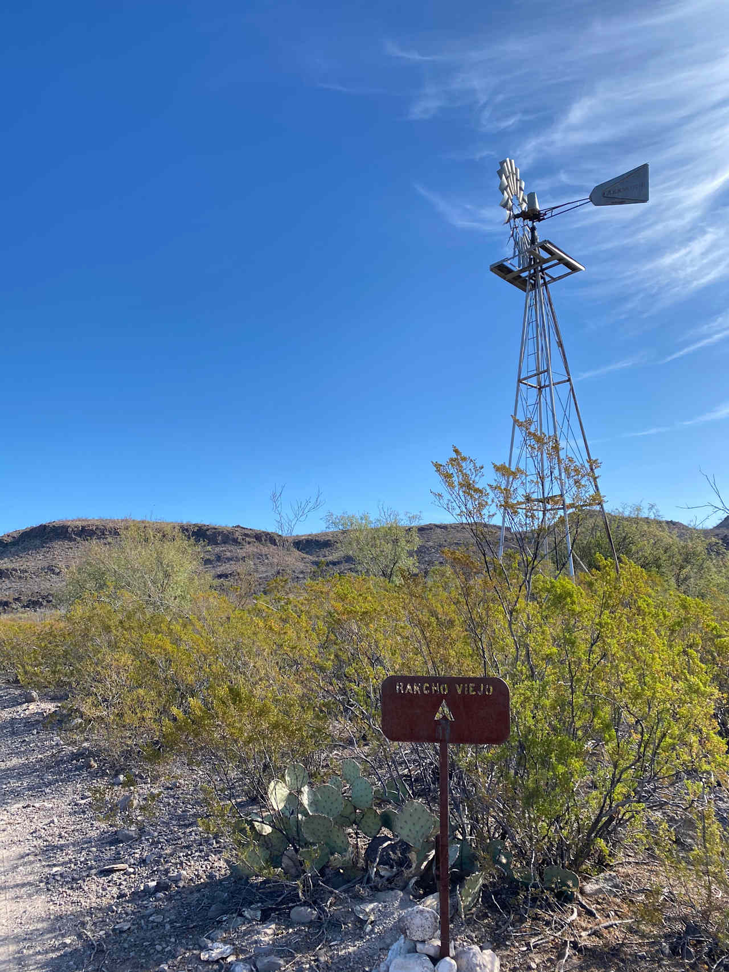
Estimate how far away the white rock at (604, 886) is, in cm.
346.3
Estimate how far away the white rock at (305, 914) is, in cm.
344.7
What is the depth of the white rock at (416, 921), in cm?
289.8
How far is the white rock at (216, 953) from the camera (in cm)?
321.7
